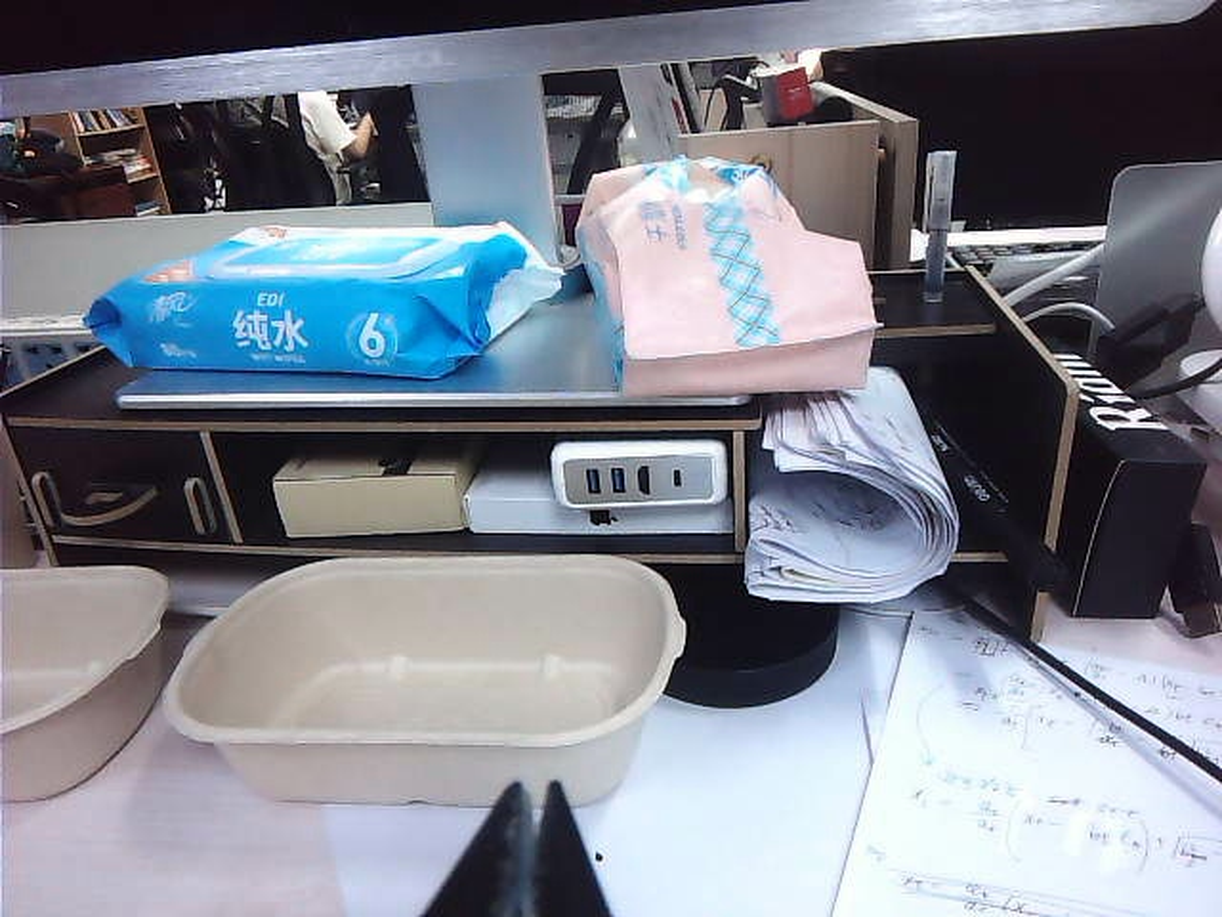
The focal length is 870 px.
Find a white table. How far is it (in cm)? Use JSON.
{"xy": [764, 803], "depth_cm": 31.6}
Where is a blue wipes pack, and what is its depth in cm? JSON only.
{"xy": [317, 298], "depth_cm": 39.4}
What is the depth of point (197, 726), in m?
0.30
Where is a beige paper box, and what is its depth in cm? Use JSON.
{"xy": [428, 696], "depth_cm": 37.6}
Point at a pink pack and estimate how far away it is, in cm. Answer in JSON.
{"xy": [737, 268], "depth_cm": 35.0}
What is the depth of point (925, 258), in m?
0.49
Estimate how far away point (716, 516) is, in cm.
39.4
